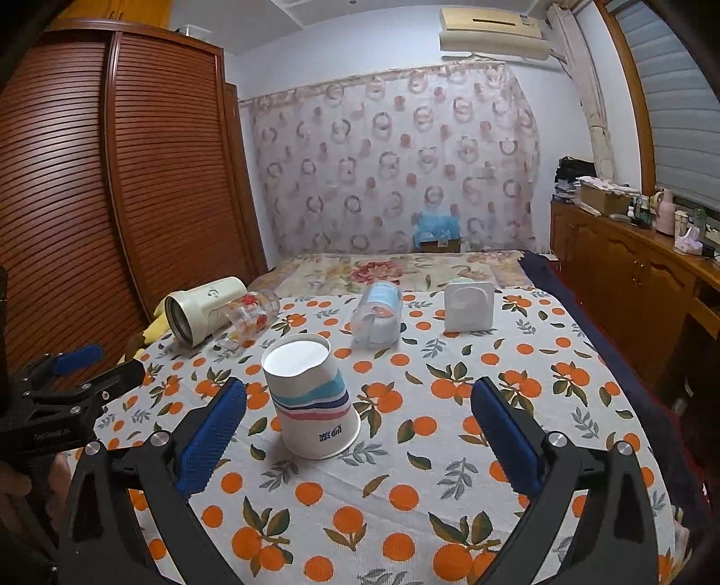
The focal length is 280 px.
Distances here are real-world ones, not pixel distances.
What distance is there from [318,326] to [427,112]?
204.9 cm

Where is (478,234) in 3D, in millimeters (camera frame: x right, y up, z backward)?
(947, 544, -2006)

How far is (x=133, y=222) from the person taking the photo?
71.0 cm

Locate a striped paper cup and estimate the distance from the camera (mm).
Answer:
(311, 396), 181 mm

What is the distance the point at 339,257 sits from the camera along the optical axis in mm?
1585

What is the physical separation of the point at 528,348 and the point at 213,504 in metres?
0.354

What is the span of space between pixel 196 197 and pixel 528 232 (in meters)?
2.238

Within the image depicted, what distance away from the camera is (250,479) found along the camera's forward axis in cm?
18.2

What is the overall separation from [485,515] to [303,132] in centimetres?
243.5

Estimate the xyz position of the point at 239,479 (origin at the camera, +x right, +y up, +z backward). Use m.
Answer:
(-0.099, -0.146, -0.181)

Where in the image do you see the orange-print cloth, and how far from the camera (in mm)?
(405,490), 164 mm

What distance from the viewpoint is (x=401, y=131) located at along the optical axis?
1810mm

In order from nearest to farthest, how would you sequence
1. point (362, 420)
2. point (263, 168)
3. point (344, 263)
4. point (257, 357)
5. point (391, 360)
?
point (362, 420) < point (391, 360) < point (257, 357) < point (344, 263) < point (263, 168)

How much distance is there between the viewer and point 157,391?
289 mm

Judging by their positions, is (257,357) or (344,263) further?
(344,263)

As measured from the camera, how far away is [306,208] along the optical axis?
7.324 ft

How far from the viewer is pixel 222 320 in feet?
1.355

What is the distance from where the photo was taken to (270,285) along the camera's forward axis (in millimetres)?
1231

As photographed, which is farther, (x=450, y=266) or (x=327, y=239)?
(x=327, y=239)
